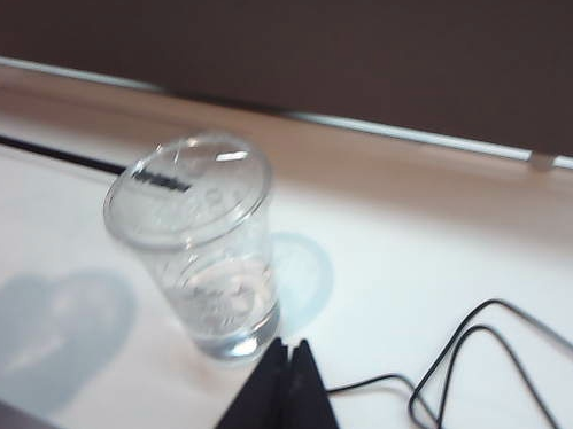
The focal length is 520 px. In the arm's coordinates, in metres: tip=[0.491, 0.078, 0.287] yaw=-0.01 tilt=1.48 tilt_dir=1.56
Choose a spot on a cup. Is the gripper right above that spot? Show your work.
Cup: at (188, 207)
Where the gripper would land: below the picture
Gap right in the picture ≈ -0.086 m
Gap up in the picture ≈ 0.161 m
Picture right, in the arm's axes = (cos(yaw), sin(yaw)) = (cos(-0.01), sin(-0.01)) = (1.000, -0.010)
Picture up, in the arm's axes = (-sin(yaw), cos(yaw)) = (0.010, 1.000)
Move = gap right × picture right + gap up × picture up = -0.086 × (1.000, -0.010) + 0.161 × (0.010, 1.000) = (-0.084, 0.162) m
New position = tip + move = (0.491, 0.078) + (-0.084, 0.162) = (0.407, 0.240) m
Length of the move = √((-0.084)² + 0.162²) = 0.182 m
Lined up (within 0.02 m)? 0.182 ≥ 0.02, so no
